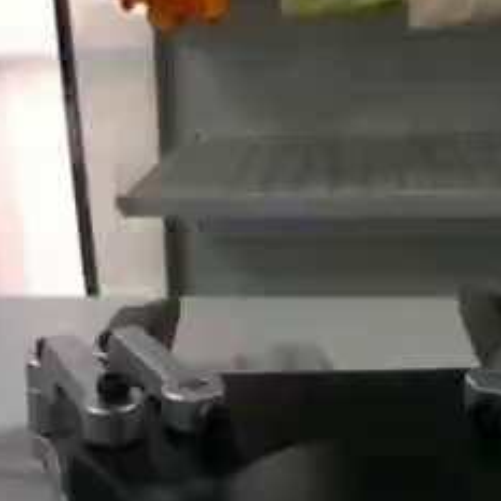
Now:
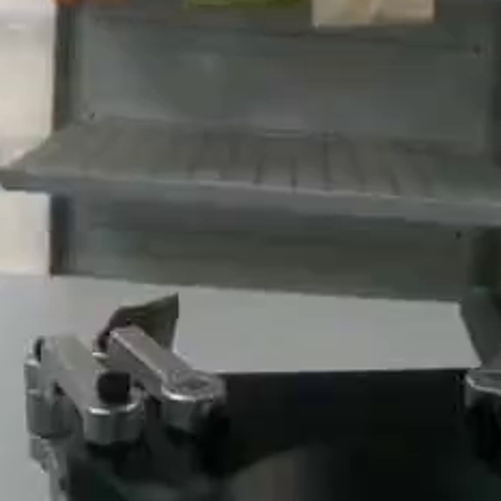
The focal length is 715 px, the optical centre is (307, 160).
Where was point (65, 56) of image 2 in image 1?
[167, 83]
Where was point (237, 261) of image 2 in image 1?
[350, 268]
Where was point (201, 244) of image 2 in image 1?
[312, 253]
